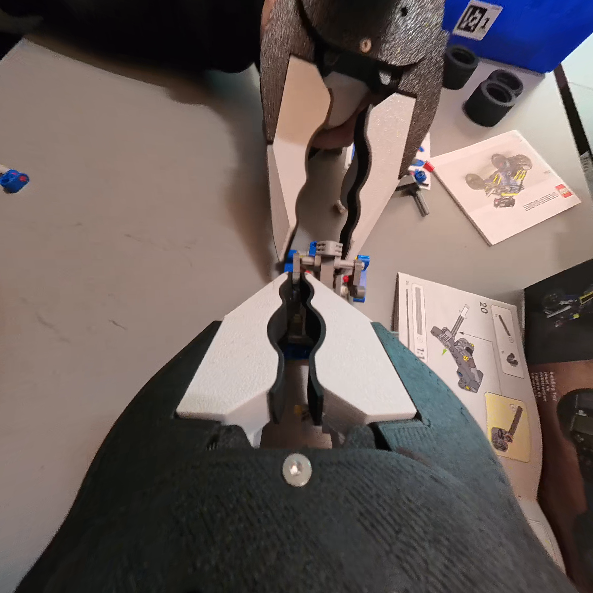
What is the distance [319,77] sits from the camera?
12.6 centimetres

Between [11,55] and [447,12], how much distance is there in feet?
1.470

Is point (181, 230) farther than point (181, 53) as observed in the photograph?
No

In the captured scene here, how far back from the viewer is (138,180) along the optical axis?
195 millimetres

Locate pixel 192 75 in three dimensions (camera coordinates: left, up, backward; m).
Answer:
(0.101, 0.215, -0.242)

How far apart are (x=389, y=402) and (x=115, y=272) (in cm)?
18.5

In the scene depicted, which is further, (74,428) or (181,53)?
(181,53)

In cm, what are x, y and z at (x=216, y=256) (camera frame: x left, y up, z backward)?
(5.9, 3.0, -18.4)

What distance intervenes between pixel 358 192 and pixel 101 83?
0.257m

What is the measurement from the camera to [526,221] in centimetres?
23.7

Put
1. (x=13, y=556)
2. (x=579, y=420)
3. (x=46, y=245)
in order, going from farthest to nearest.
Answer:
(x=46, y=245) → (x=579, y=420) → (x=13, y=556)

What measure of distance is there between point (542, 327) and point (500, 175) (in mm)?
164

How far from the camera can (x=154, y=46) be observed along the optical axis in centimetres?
22.4

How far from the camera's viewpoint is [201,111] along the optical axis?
0.228 m

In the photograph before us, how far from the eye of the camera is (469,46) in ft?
1.047

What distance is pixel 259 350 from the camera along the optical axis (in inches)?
3.23

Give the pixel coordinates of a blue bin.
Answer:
(529, 29)

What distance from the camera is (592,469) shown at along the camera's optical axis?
0.135m
